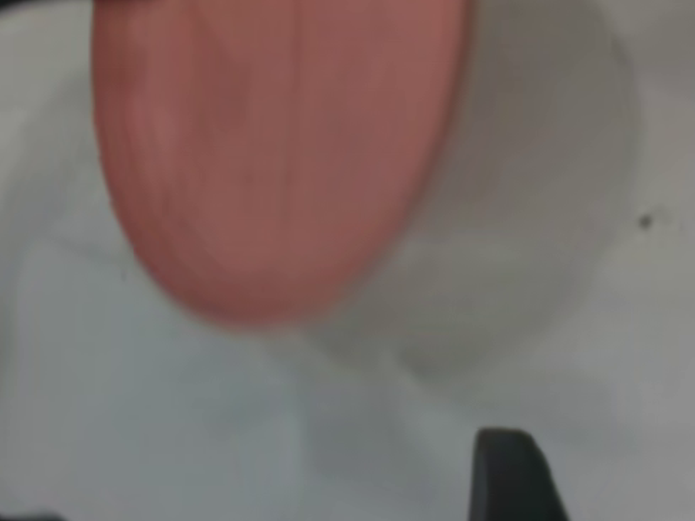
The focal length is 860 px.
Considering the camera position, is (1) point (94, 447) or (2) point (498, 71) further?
(1) point (94, 447)

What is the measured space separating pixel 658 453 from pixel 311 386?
0.160 m

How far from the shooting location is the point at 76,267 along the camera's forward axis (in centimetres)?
53.8

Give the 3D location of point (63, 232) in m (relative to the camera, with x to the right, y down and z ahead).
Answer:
(-0.184, -0.018, 0.555)

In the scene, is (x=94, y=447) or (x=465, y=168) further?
(x=94, y=447)

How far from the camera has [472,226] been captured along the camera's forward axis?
0.391 m

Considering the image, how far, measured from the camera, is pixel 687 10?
0.366m

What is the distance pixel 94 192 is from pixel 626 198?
334 millimetres

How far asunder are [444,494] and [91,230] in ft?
0.964

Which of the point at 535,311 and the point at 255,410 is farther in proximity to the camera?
the point at 255,410

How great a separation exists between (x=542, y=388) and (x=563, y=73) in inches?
5.52

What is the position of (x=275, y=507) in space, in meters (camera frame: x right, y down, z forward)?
(-0.034, 0.117, 0.405)

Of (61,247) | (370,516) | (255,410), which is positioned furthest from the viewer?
(61,247)

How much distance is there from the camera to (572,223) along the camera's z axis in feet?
1.200

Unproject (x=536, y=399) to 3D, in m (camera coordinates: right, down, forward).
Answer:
(0.076, 0.056, 0.351)

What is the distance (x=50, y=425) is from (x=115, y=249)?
0.112 meters

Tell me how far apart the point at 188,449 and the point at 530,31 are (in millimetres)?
266

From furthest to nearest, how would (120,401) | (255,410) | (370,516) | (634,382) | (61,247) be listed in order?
(61,247) → (120,401) → (255,410) → (370,516) → (634,382)

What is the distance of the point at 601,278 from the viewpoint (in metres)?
0.352

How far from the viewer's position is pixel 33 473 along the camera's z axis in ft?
1.657

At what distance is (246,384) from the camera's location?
0.436 m

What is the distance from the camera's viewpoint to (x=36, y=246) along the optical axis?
1.860 ft

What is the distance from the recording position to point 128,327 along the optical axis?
0.496 meters
